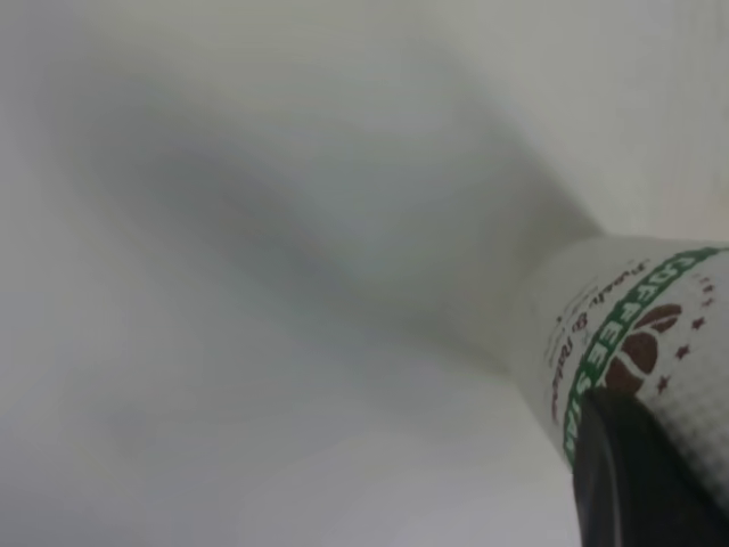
Question: Looking at this photo, what's the depth of the point at [676, 41]? Answer in a sentence.
Answer: Relative to the camera, the point at [676, 41] sits at a depth of 23.5 cm.

Question: Please tell me the depth of the point at [190, 43] as seen from the camera. Answer in a sentence.
Answer: The point at [190, 43] has a depth from the camera of 21.4 cm.

Question: Please report the distance between the lens and the point at [439, 378]. Answer in a sentence.
Answer: From where the picture was taken, the point at [439, 378] is about 24.2 cm away.

Question: What's the depth of the point at [443, 460] in this frame? Answer in a sentence.
Answer: From the lens, the point at [443, 460] is about 24.7 cm away.

Question: How far is the point at [152, 149] from where the picture was taken? Answer in a sentence.
Answer: The scene depth at the point at [152, 149] is 21.7 cm.

